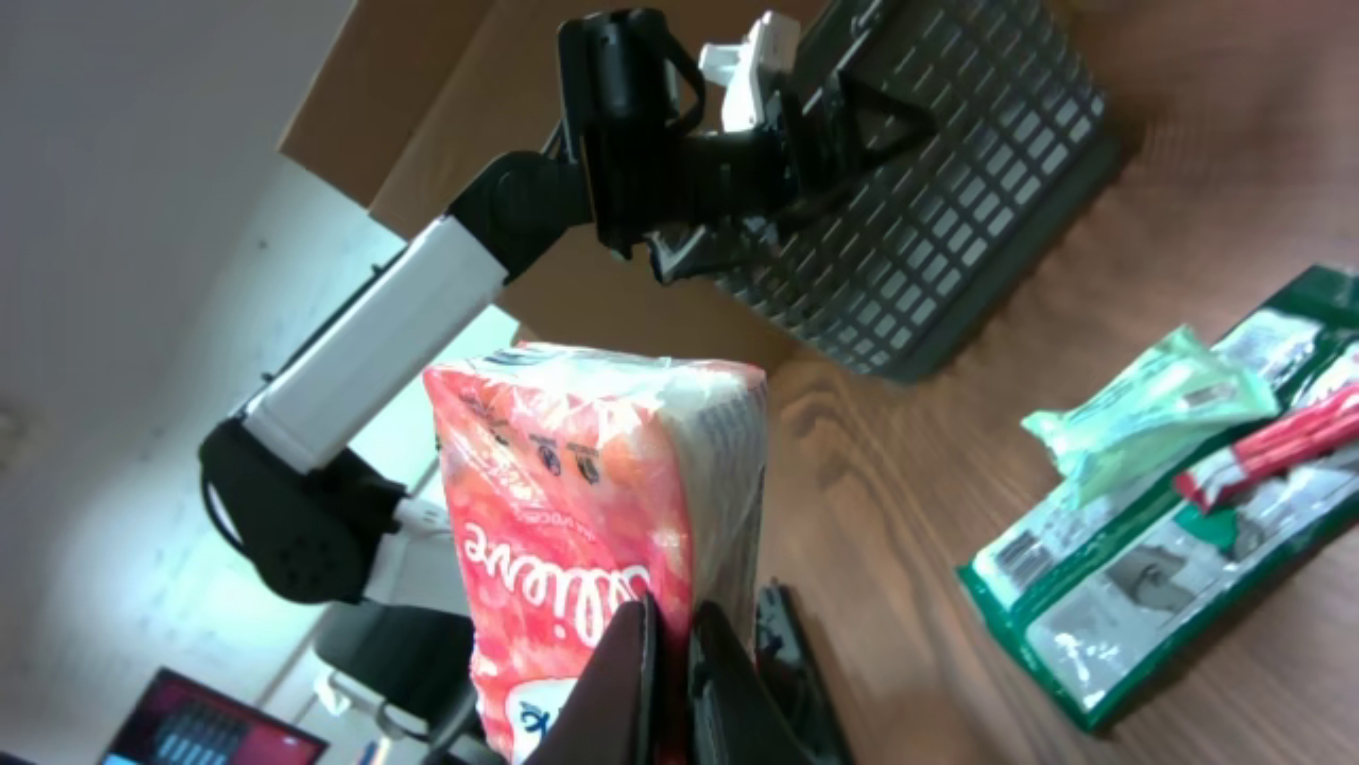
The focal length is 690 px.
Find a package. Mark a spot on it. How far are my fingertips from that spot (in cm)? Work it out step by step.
Where the fingertips would meet: at (670, 633), depth: about 9.5 cm
Package: at (1181, 394), depth: about 39.4 cm
Ahead = object depth - fingertip depth = 39.4 - 9.5 = 29.9 cm
Right of the fingertips: about 29.5 cm
Down from the fingertips: about -2.7 cm
Straight-line distance = sqrt(ahead^2 + right^2 + down^2) = sqrt(29.9^2 + 29.5^2 + (-2.7)^2) = 42.1 cm
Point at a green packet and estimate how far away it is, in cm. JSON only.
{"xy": [1111, 574], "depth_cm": 39.6}
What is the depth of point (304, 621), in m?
3.17
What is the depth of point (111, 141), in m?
2.51
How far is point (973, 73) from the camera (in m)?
0.60
